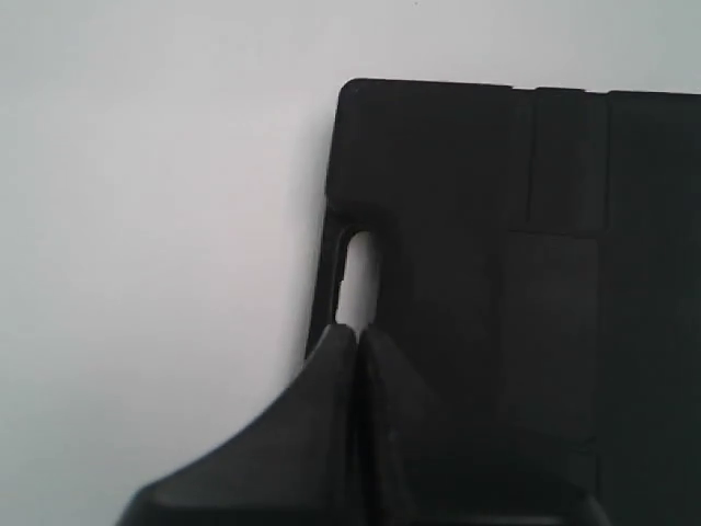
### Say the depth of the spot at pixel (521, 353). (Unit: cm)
Estimated at 27.2 cm.

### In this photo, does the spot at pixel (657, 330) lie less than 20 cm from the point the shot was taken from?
No

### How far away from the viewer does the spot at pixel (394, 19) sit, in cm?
The depth is 38.4 cm.

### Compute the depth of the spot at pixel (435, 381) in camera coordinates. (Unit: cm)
The depth is 27.7 cm.

